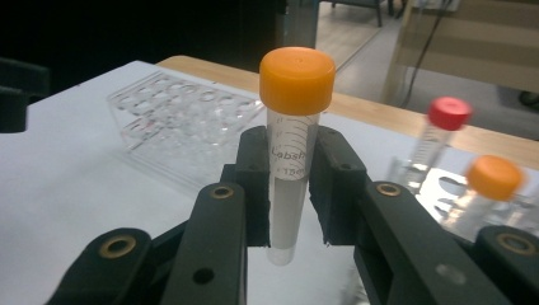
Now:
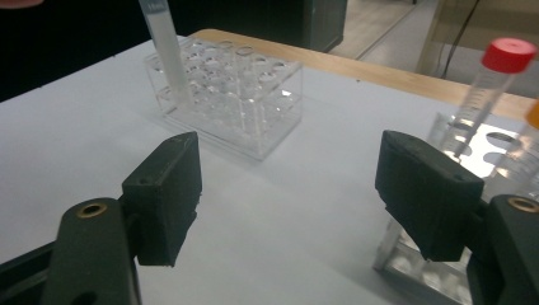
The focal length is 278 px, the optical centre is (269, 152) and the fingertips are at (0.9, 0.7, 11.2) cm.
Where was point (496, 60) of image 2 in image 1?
[439, 118]
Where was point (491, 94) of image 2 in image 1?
[437, 146]
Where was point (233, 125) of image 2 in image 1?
[199, 164]
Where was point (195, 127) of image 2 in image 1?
[161, 164]
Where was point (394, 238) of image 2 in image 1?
[354, 285]
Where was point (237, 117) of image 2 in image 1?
[203, 157]
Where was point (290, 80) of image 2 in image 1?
[256, 120]
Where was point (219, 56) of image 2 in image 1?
[185, 94]
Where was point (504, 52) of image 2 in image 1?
[444, 113]
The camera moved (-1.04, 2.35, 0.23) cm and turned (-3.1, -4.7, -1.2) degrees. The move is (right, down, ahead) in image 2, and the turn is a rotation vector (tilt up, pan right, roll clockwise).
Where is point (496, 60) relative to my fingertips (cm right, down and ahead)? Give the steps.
In image 1: (439, 118)
Lens distortion: small
Without the rotation = (439, 118) rotated by (3.1, 4.7, 1.2) degrees = (475, 104)
Parallax in y = 104 - 60 = 44 px
Pixels from centre = 104 - 152 = -48 px
Depth = (focal length * move down - pixels from centre * move ahead) / parallax = (278 * 2.35 - (-48) * 0.23) / 44 = (653.3 - (-11.04)) / 44 = 664.34 / 44 = 15.1 cm
Right of the camera: about 12.5 cm
Down from the camera: about -5.1 cm
Offset = (right, down, depth) - fingertips = (12.5, -5.1, 15.1) - (0.9, 0.7, 11.2) = (11.6, -5.8, 3.9) cm
Between the fingers? no
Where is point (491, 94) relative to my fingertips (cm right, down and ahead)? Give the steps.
In image 1: (437, 146)
Lens distortion: small
Without the rotation = (437, 146) rotated by (3.1, 4.7, 1.2) degrees = (471, 134)
Parallax in y = 134 - 94 = 40 px
Pixels from centre = 134 - 152 = -18 px
Depth = (focal length * move down - pixels from centre * move ahead) / parallax = (278 * 2.35 - (-18) * 0.23) / 40 = (653.3 - (-4.14)) / 40 = 657.44 / 40 = 16.4 cm
Right of the camera: about 13.3 cm
Down from the camera: about -3.5 cm
Offset = (right, down, depth) - fingertips = (13.3, -3.5, 16.4) - (0.9, 0.7, 11.2) = (12.4, -4.2, 5.2) cm
Between the fingers? no
